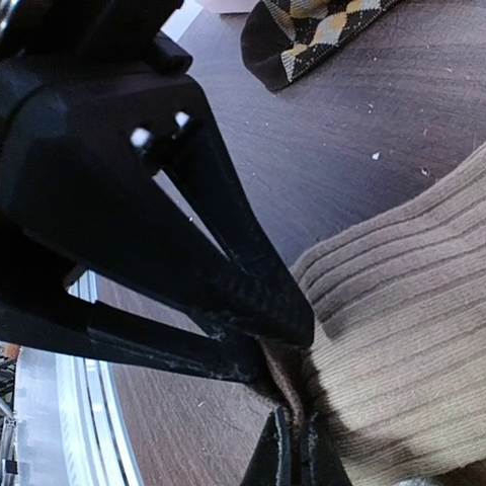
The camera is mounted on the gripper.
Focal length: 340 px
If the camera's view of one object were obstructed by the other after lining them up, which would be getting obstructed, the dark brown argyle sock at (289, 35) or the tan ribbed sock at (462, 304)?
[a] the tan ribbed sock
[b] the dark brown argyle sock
[b] the dark brown argyle sock

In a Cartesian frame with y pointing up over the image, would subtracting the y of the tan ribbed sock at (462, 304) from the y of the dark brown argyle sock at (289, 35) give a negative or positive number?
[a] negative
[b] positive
[b] positive

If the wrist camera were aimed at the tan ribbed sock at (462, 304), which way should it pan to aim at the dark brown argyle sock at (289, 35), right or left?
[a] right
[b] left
[b] left

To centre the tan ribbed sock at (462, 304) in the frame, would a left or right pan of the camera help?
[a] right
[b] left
[a] right

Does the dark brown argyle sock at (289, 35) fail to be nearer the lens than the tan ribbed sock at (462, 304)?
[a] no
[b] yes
[b] yes

